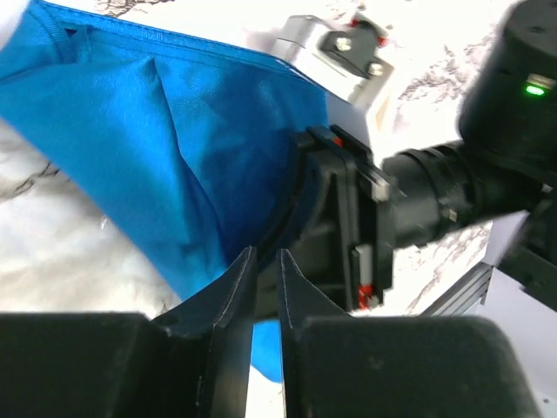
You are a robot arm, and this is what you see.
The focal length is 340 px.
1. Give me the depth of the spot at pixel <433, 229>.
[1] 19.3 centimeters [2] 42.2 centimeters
[1] 19.3 centimeters
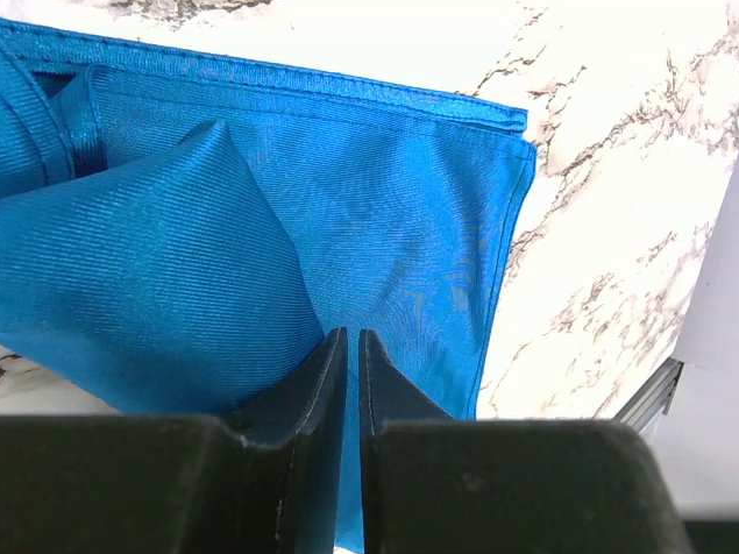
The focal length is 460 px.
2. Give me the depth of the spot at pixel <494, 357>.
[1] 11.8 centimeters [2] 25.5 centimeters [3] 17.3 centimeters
[2] 25.5 centimeters
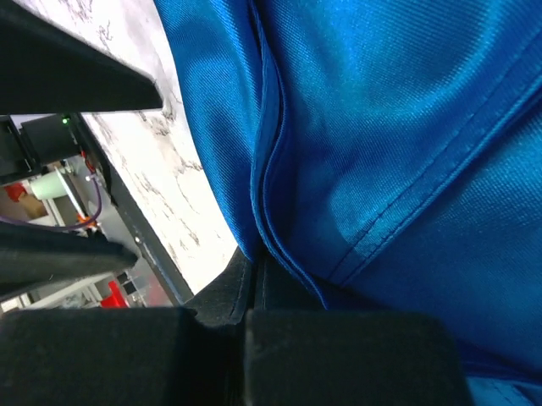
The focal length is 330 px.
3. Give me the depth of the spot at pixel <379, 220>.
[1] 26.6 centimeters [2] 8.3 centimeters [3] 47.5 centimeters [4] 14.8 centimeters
[2] 8.3 centimeters
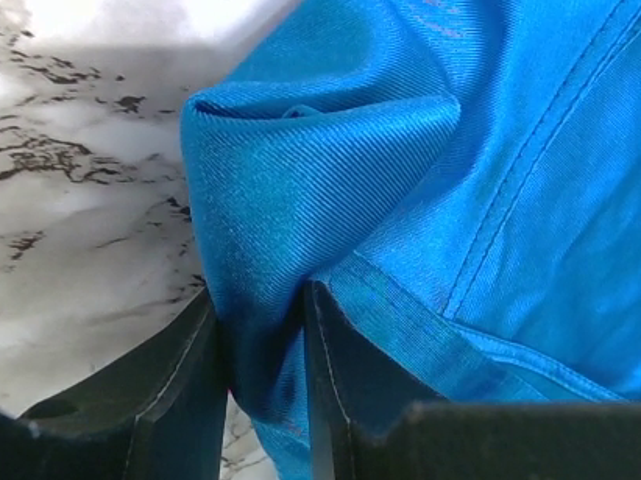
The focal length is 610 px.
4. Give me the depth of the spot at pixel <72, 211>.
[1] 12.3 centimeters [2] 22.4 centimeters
[1] 12.3 centimeters
